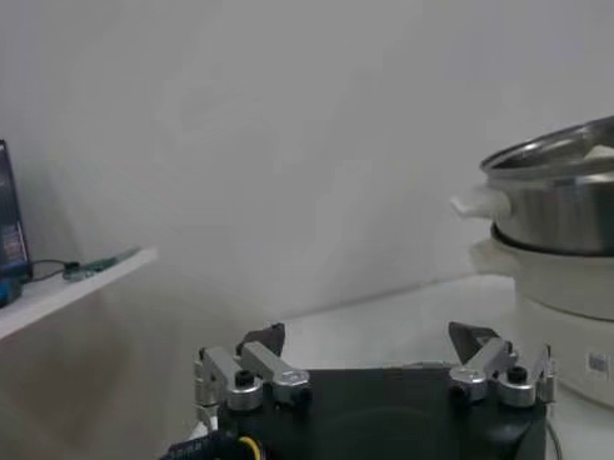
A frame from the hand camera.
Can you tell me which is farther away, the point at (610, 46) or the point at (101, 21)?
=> the point at (101, 21)
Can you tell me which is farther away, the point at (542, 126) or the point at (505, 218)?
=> the point at (542, 126)
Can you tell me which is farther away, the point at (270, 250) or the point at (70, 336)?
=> the point at (70, 336)
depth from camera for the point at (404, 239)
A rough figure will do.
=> about 0.72 meters
